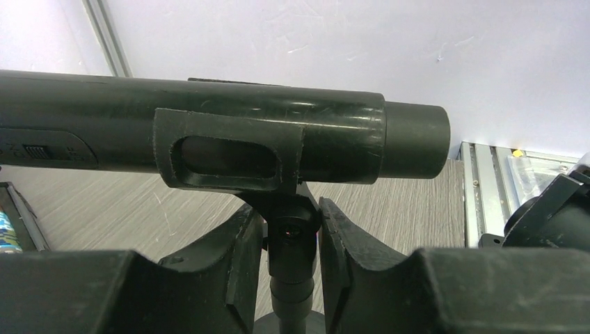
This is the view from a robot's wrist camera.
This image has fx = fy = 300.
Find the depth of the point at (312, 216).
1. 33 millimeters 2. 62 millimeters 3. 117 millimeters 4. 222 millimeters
3. 117 millimeters
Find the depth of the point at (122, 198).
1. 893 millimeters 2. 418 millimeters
2. 418 millimeters
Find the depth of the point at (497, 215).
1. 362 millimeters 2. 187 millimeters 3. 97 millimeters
1. 362 millimeters
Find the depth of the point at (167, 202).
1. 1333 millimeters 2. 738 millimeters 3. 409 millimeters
3. 409 millimeters
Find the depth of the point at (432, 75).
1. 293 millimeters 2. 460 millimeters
2. 460 millimeters
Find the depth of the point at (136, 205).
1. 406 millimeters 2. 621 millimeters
1. 406 millimeters
